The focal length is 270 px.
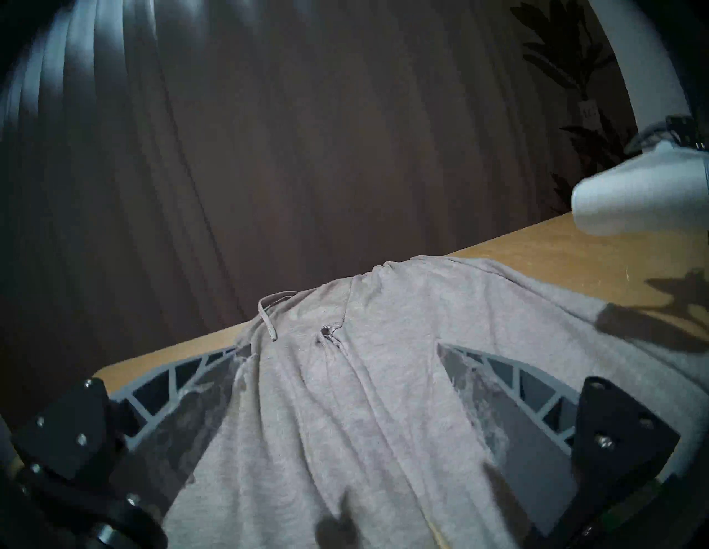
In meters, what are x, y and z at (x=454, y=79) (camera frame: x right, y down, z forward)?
(0.445, -0.833, 1.046)

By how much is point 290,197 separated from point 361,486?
1.085 metres

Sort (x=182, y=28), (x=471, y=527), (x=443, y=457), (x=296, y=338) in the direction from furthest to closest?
(x=182, y=28) → (x=296, y=338) → (x=443, y=457) → (x=471, y=527)

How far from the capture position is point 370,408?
0.207 m

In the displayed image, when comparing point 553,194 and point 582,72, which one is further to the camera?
point 553,194

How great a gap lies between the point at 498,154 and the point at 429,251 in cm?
53.5

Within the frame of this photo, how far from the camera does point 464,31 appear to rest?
1.001m

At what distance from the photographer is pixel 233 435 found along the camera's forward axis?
0.217 meters

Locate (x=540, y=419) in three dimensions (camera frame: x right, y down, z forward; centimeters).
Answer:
(4.6, 3.6, 5.8)

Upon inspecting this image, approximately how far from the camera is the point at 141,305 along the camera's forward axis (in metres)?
1.095

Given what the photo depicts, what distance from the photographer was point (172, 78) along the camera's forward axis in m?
0.940

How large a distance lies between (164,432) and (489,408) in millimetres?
88

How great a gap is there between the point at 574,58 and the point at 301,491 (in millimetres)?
1511

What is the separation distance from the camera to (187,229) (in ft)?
3.478

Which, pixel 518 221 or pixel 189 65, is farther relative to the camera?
pixel 518 221

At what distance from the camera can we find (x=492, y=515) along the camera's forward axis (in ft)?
0.361

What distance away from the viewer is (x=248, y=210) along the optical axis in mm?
1092

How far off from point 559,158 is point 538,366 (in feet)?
4.725

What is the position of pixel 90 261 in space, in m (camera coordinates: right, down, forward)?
(-1.173, -0.054, 1.022)

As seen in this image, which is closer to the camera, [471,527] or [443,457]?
[471,527]

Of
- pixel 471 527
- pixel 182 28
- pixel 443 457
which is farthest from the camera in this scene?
pixel 182 28

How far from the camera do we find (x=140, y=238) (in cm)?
103.8

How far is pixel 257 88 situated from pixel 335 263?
2.600 feet
